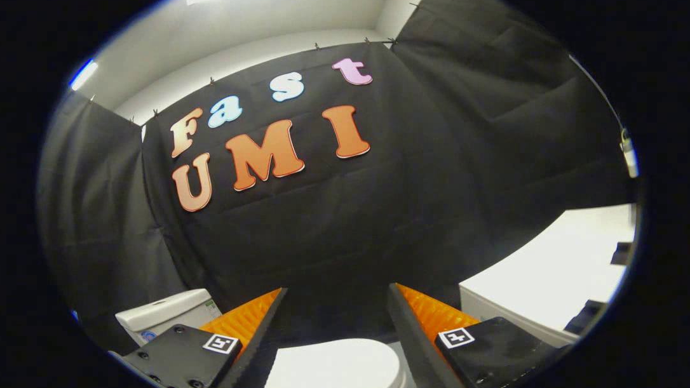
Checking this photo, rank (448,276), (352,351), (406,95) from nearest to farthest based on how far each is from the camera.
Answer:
(352,351)
(448,276)
(406,95)

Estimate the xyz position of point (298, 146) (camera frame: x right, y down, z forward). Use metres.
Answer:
(-0.229, -0.273, 0.992)

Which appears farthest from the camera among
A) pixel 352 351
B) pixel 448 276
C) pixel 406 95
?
pixel 406 95

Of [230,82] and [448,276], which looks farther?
[230,82]

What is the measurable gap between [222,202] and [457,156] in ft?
4.124

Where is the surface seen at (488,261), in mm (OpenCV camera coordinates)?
(810, 416, 905)

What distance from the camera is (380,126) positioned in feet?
3.297

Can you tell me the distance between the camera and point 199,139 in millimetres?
1025

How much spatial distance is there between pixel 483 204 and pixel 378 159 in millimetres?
624

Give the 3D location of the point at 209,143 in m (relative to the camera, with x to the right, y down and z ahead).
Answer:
(-0.795, -0.358, 1.014)

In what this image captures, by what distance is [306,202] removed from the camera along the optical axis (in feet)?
3.154

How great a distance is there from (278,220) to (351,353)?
740 millimetres

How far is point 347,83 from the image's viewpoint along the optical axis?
1043mm

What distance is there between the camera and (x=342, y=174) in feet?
3.211

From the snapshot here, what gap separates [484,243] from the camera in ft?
3.004

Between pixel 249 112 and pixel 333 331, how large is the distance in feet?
4.840

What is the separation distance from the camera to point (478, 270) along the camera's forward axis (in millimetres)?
902

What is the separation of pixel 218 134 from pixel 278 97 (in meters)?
0.430

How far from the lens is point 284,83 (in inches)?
41.52

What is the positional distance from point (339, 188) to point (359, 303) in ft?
2.158

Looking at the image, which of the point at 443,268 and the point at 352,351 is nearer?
the point at 352,351

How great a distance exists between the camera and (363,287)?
0.903 m
